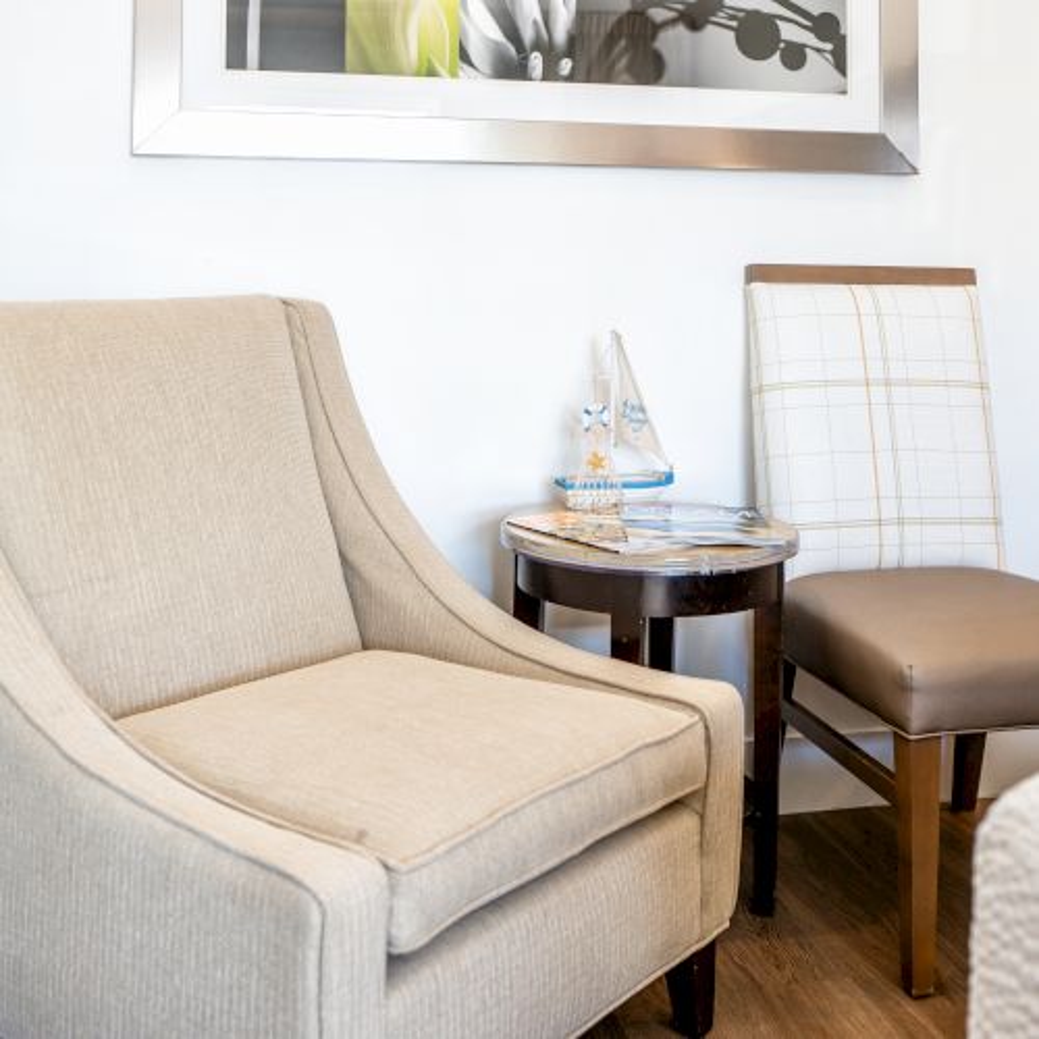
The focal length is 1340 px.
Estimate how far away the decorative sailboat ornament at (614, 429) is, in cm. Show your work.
Endpoints: (614, 329), (614, 503)
Real span ≈ 29.5 cm
Span in the image = 503 − 329 = 174 px
Depth = focal length × real span ÷ span in the image = 1340 × 29.5 ÷ 174 = 227.2 cm
